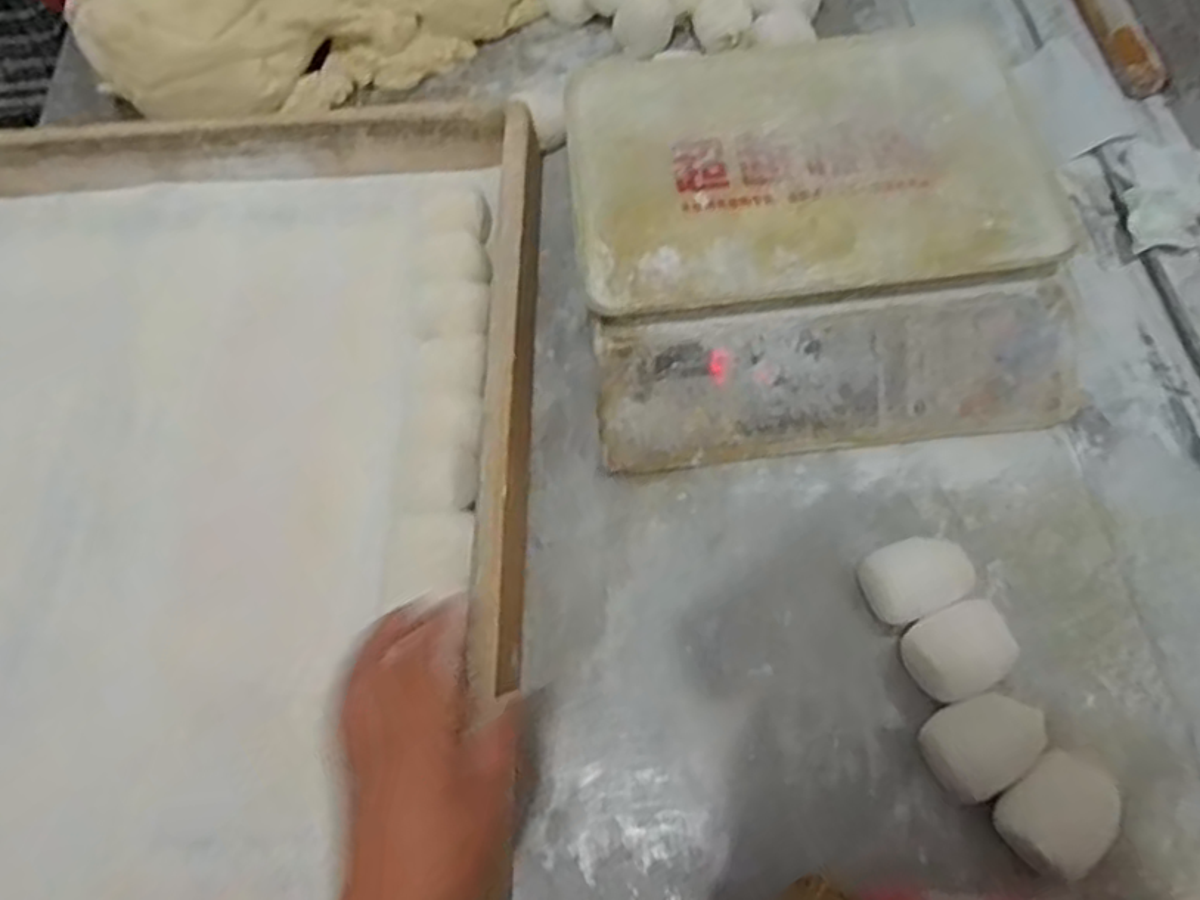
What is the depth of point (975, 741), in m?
0.51
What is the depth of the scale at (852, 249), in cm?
65.9
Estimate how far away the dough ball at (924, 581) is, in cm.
56.8
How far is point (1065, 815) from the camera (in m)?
0.48
